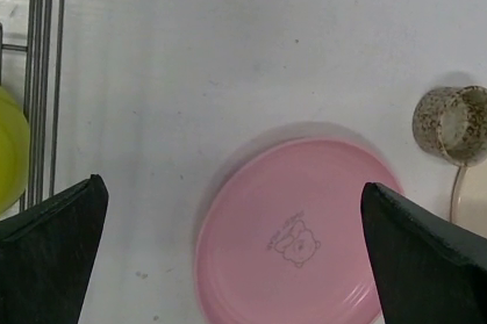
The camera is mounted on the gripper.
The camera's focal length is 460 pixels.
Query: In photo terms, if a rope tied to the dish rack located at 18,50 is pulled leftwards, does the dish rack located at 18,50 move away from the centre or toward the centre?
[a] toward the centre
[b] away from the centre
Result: [b]
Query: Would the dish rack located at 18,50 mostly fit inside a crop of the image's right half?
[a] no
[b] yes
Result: [a]
